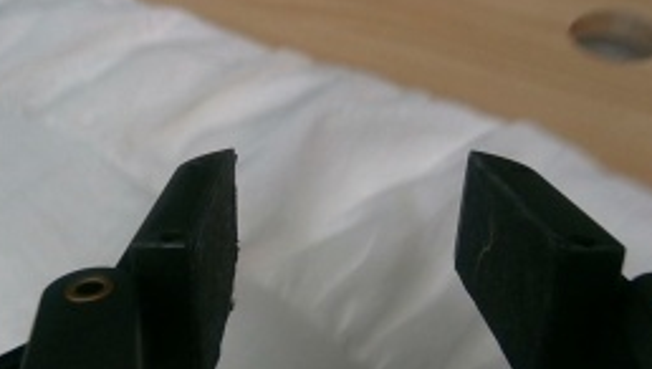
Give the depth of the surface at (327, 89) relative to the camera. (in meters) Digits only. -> 0.306
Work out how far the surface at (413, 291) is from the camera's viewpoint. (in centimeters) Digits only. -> 21.8
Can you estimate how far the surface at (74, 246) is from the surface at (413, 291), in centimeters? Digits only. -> 15.0
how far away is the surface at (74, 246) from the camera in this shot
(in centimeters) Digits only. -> 24.2
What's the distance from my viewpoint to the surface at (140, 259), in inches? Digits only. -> 2.8
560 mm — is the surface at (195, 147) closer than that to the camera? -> Yep
